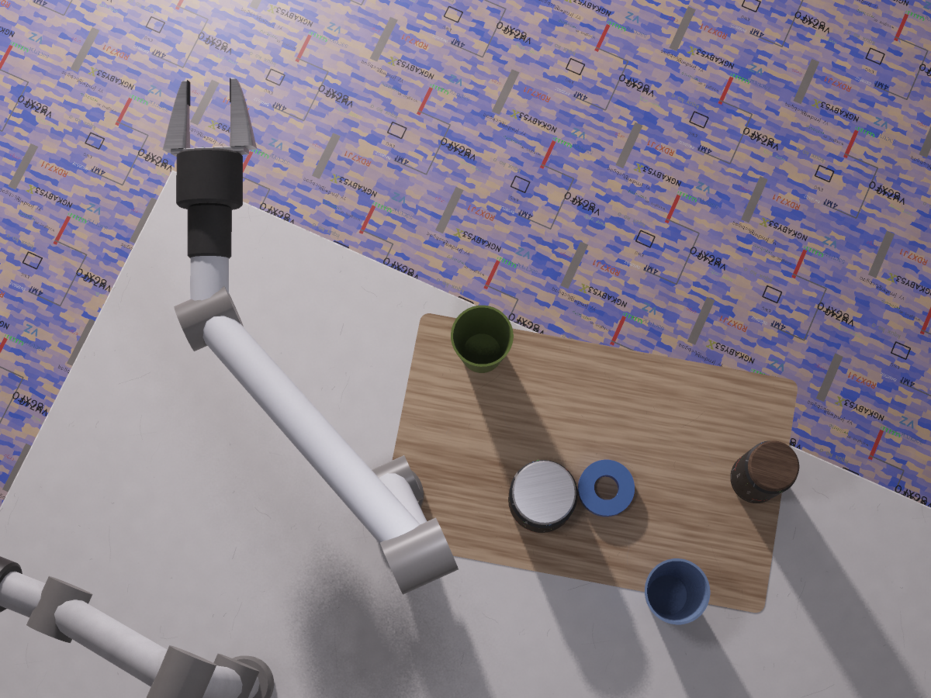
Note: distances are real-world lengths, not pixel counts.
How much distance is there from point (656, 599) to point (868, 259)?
1.062 m

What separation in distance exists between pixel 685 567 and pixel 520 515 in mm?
211

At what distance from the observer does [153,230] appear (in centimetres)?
218.1

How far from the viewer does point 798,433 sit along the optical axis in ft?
9.335

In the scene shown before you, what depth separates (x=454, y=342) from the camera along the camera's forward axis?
6.693 ft

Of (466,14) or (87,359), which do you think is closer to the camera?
(87,359)

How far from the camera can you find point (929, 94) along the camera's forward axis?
296.1 centimetres

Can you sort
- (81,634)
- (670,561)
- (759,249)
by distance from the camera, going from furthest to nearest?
(759,249) > (670,561) > (81,634)

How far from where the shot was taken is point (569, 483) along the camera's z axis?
2.016 metres

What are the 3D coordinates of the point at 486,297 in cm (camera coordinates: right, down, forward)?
(3.6, -9.1, 289.4)

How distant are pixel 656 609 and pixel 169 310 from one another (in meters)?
0.744

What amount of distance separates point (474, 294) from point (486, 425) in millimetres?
793

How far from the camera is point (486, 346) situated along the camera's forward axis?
2143 millimetres

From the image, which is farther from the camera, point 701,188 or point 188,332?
point 701,188

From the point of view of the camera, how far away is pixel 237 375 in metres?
1.844

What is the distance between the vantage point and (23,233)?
2.921 meters

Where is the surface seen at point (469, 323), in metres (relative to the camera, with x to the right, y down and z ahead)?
(0.005, -0.032, 2.093)
